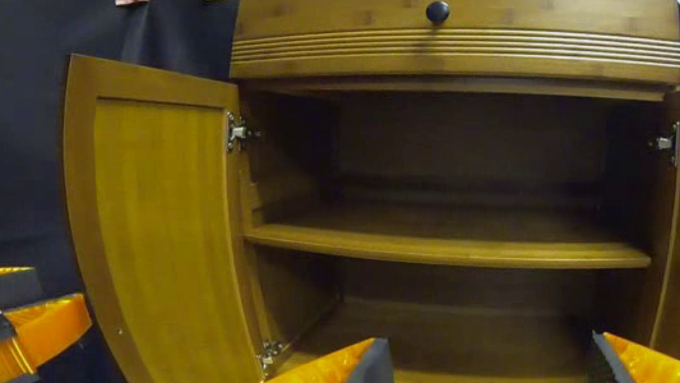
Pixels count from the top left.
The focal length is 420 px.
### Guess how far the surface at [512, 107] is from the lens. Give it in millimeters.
about 744 millimeters

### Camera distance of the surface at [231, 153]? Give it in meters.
about 0.508 meters

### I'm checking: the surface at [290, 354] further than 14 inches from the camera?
yep

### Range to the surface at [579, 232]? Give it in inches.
about 20.5 inches

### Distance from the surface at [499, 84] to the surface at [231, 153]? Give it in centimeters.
about 33.7 centimeters

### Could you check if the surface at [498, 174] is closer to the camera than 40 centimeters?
nope

